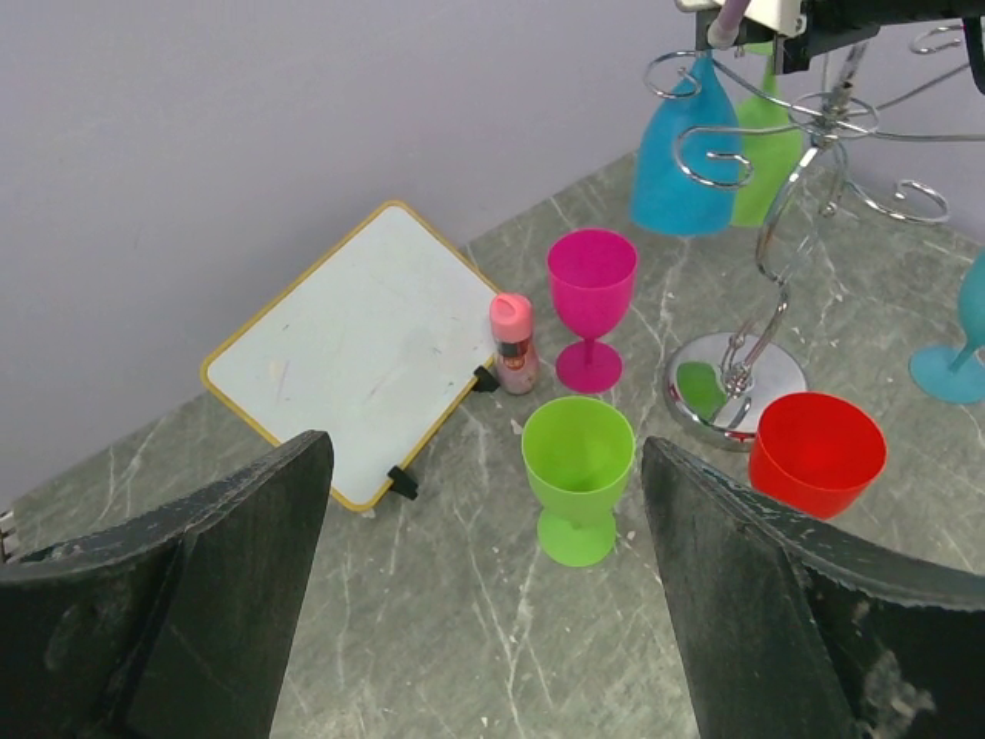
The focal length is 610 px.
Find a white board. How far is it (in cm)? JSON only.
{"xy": [367, 350], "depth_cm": 63.0}
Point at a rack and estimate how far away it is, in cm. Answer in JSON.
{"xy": [757, 373], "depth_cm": 63.5}
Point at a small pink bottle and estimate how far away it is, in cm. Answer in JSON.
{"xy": [511, 311], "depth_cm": 58.1}
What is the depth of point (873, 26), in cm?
30.8
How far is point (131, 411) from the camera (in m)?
0.694
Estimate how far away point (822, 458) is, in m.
0.477
